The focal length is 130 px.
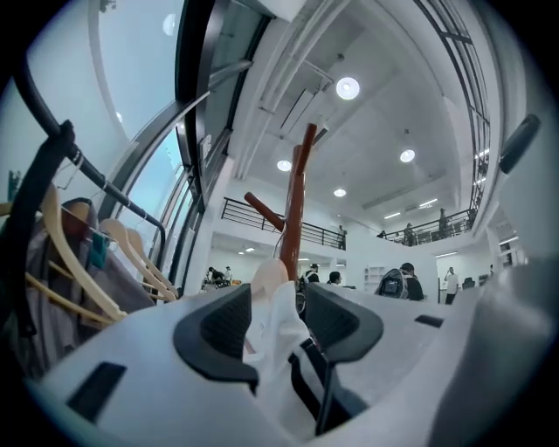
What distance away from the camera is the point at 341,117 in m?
2.770

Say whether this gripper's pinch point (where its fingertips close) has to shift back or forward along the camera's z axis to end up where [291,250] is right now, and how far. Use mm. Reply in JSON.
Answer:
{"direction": "forward", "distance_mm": 83}

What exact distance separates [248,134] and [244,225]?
2.998m

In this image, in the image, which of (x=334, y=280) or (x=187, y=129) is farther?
(x=334, y=280)

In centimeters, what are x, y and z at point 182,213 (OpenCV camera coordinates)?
(-140.6, -12.2, 170.7)

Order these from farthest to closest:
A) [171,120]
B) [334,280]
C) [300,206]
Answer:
[334,280], [171,120], [300,206]

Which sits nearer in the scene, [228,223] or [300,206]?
[300,206]

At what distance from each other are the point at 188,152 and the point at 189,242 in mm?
2072

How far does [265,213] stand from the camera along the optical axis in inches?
8.62

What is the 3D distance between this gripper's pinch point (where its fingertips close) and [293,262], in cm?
7.8

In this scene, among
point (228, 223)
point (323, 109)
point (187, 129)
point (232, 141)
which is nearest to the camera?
point (187, 129)

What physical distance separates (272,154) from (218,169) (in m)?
1.895

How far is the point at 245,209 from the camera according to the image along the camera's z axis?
15.804ft

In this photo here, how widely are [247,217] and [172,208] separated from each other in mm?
3667

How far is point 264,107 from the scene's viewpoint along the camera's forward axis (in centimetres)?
248.2

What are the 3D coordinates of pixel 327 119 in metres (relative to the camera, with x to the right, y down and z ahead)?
(1.361, -2.789, 2.911)

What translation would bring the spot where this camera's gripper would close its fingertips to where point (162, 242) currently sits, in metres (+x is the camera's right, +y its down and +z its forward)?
(-0.556, 0.045, 0.397)

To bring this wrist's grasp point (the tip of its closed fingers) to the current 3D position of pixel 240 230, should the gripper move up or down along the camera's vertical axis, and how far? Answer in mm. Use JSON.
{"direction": "down", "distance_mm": 278}

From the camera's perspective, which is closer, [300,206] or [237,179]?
[300,206]

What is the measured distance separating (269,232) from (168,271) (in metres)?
3.775

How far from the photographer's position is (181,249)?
1.829 metres

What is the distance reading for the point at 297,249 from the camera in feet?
0.645

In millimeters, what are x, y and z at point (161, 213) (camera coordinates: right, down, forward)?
(-1172, -83, 1067)

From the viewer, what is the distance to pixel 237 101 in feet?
7.233

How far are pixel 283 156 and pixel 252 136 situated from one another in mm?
1420

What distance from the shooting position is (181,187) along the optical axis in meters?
1.266

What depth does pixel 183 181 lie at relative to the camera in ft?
4.222
